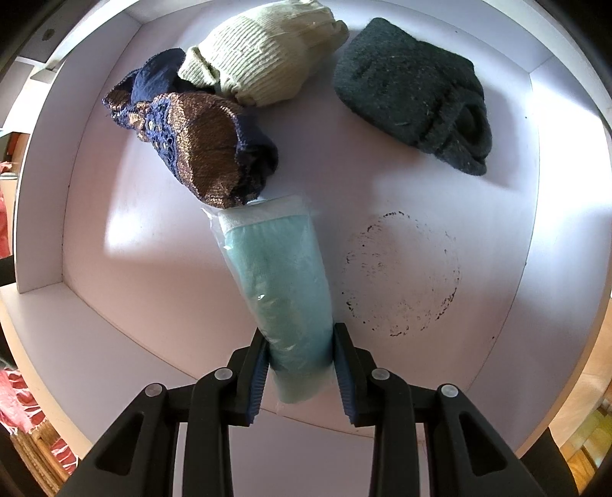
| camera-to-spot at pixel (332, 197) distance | 12.2cm |
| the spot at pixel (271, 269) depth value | 10.1cm |
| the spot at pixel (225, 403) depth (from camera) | 6.6cm |
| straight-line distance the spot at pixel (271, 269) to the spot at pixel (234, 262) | 1.7cm |
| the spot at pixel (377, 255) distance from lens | 12.3cm |
